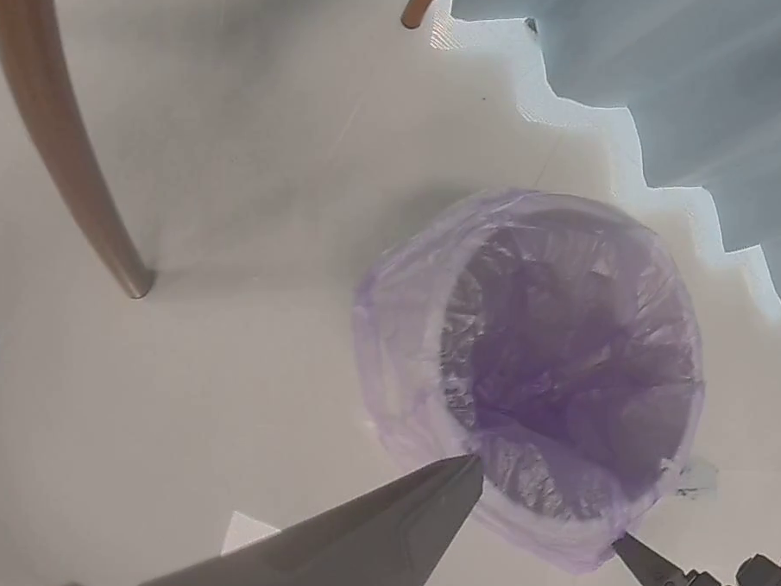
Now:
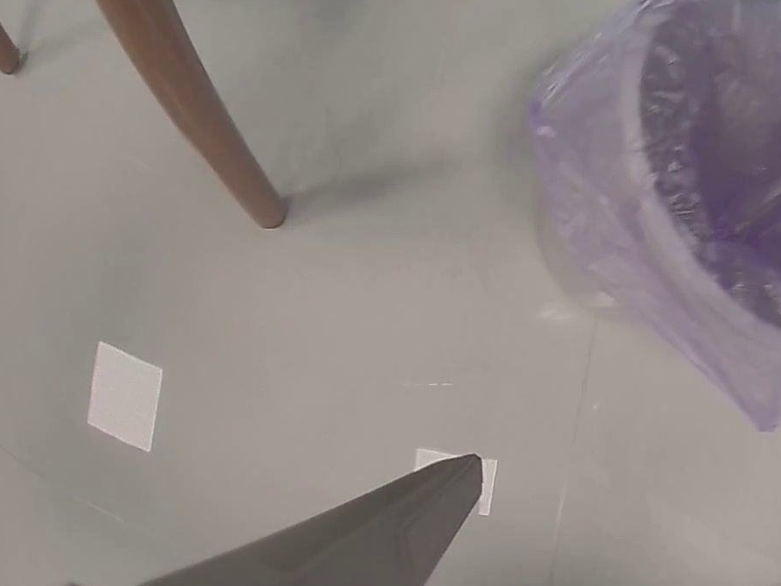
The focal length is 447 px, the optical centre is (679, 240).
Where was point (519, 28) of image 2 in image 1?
[402, 157]
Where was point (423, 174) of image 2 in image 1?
[279, 282]
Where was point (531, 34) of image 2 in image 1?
[411, 164]
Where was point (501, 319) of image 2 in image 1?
[325, 434]
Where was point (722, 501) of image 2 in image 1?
out of view
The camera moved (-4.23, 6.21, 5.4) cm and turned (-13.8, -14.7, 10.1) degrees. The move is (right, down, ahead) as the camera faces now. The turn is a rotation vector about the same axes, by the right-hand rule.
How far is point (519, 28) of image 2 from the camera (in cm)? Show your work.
Same point in image 1: (402, 157)
Lens distortion: too large to triangulate
Depth ≈ 42.6 cm
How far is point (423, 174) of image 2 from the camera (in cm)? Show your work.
Same point in image 1: (279, 282)
Lens distortion: too large to triangulate
Depth ≈ 35.3 cm
